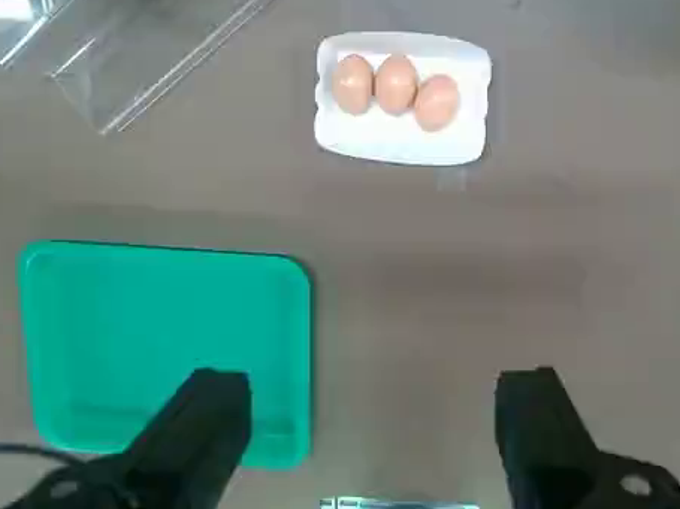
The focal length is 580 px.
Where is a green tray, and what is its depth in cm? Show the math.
Position in the image: (163, 342)
Endpoints: (24, 344), (313, 364)
Apparent size = √((313 − 24)² + (364 − 344)²) = 290 px
Physical size ≈ 34.0 cm
Distance = focal length × physical size ÷ apparent size = 580 × 34.0 ÷ 290 = 68.0 cm
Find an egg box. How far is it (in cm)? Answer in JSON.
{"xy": [402, 96], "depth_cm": 57.1}
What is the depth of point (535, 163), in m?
0.611
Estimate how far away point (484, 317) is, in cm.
65.1
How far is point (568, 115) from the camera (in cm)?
59.8
